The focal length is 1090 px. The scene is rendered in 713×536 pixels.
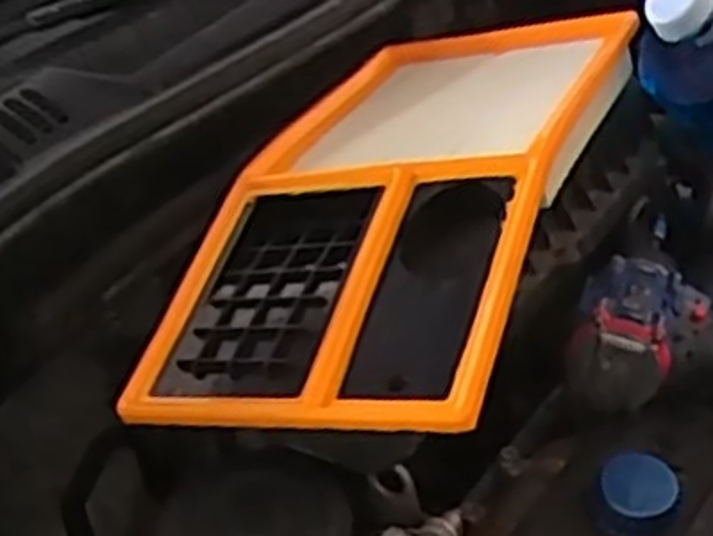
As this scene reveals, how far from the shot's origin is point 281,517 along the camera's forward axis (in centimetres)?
51.9

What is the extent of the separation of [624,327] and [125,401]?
0.253 m

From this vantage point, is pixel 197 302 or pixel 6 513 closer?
pixel 197 302

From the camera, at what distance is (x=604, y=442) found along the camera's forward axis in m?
0.581

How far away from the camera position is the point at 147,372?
1.800ft

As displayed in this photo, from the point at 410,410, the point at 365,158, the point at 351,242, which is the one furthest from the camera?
the point at 365,158

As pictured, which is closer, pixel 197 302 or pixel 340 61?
pixel 197 302

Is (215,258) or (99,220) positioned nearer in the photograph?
(215,258)

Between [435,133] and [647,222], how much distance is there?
6.59 inches

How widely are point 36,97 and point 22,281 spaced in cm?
11.1

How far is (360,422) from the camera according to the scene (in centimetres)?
47.5

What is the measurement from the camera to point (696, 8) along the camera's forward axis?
641mm

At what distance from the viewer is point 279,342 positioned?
528 millimetres

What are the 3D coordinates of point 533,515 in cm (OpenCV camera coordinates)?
(9.2, 13.0, 55.8)

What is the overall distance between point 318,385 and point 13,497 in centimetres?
45.8

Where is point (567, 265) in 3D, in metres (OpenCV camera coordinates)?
(0.124, -0.002, 0.630)

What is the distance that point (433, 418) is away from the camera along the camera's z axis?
45.4 centimetres

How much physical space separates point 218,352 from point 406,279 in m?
0.099

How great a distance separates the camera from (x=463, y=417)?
0.451 m

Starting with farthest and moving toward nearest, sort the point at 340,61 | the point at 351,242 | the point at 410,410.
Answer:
the point at 340,61 → the point at 351,242 → the point at 410,410

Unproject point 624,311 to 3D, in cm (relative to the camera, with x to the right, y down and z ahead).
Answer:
(14.3, 2.3, 56.9)

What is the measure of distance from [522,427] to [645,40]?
0.266m

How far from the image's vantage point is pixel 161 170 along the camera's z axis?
701 millimetres
